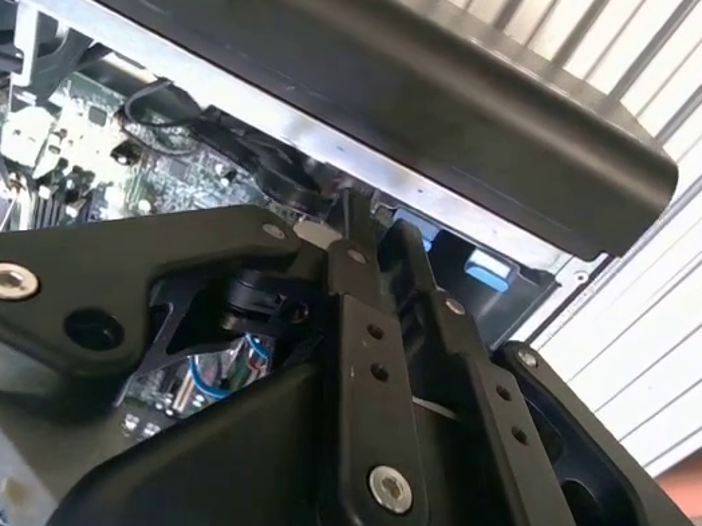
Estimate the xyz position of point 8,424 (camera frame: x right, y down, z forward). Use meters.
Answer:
(-0.041, 0.020, 0.065)

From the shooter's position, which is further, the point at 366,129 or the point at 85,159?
the point at 85,159

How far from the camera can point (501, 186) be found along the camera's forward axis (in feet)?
0.527

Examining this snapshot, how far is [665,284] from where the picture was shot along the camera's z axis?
14.06 inches

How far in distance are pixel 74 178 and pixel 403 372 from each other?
0.354 m

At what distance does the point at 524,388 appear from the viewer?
0.367 ft

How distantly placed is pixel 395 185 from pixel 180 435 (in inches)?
4.50

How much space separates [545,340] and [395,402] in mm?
354

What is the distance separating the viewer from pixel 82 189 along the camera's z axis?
372mm

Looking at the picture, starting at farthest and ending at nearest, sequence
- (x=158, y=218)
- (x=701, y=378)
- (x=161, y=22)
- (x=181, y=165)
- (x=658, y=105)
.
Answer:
1. (x=701, y=378)
2. (x=181, y=165)
3. (x=658, y=105)
4. (x=161, y=22)
5. (x=158, y=218)

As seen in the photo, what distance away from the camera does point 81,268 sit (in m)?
0.077

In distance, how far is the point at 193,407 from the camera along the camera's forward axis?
46.8 centimetres

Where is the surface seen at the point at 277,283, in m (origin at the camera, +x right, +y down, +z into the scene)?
(-0.015, 0.004, 0.113)

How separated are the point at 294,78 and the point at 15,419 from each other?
0.117 metres

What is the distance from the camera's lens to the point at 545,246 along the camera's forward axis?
17.0 cm

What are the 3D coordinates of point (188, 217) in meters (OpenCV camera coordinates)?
(-0.031, -0.009, 0.103)

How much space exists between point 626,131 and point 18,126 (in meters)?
0.369

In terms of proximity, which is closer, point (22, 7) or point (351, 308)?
point (351, 308)

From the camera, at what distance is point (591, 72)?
0.289 metres

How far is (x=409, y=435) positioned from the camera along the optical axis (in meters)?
0.076

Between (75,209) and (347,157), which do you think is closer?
(347,157)

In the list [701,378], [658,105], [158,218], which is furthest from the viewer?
[701,378]

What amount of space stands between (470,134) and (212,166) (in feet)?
0.749
